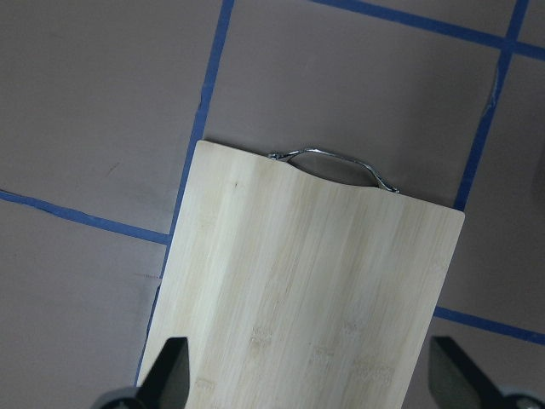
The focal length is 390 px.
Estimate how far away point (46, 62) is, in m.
0.355
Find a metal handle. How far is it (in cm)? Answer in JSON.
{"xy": [347, 158], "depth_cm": 34.8}
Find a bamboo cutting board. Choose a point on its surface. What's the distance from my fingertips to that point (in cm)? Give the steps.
Where the fingertips would meet: at (305, 347), depth ≈ 16.0 cm
Bamboo cutting board: at (315, 281), depth ≈ 34.8 cm
Forward = object depth - fingertip depth = 34.8 - 16.0 = 18.8 cm
Right of the fingertips ≈ 2.3 cm
Down from the fingertips ≈ 0.9 cm
Distance = √(forward² + right² + down²) = √(18.8² + 2.3² + 0.9²) = 19.0 cm
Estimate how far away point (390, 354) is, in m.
0.352
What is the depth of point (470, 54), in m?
0.334
